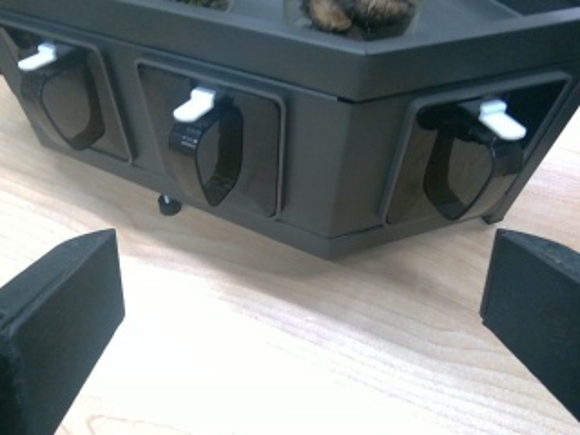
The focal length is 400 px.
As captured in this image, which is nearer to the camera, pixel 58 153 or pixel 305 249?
pixel 305 249

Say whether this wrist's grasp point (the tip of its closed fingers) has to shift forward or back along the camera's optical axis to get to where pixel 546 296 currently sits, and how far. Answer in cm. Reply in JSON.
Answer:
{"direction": "back", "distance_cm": 3.3}

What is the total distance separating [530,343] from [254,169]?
0.145 m

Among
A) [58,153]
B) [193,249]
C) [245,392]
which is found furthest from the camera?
[58,153]

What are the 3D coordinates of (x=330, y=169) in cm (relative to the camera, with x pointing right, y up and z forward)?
(1.8, 2.2, 18.0)

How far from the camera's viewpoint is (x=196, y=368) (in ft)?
0.679

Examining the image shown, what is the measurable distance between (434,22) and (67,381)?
233mm

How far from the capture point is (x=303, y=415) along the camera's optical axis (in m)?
0.195

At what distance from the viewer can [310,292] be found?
0.784ft

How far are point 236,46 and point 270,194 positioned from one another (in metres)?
0.074

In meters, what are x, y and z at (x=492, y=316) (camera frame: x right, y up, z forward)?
(0.047, -0.023, 0.095)

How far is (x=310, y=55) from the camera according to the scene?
5.88 inches

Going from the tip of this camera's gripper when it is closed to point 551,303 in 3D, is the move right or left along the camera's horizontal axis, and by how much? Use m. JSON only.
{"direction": "right", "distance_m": 0.048}

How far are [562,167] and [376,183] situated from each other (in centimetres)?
21.0

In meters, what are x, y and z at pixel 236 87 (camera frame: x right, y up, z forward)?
(-0.023, 0.056, 0.169)

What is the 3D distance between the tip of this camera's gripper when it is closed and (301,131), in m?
0.075

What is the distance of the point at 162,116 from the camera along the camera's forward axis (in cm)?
20.3

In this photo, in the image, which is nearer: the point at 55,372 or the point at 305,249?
the point at 55,372

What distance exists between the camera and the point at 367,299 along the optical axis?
0.237m

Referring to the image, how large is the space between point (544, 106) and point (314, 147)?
11.0cm

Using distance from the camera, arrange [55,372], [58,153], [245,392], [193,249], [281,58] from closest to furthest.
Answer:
[55,372]
[281,58]
[245,392]
[193,249]
[58,153]

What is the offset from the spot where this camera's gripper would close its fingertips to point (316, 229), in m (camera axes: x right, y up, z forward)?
(0.011, 0.000, 0.101)

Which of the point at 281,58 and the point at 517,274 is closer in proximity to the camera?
the point at 517,274

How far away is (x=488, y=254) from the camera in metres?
0.261

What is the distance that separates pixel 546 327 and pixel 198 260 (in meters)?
0.204

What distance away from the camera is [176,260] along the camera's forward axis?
0.251m

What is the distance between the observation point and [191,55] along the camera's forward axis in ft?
0.577
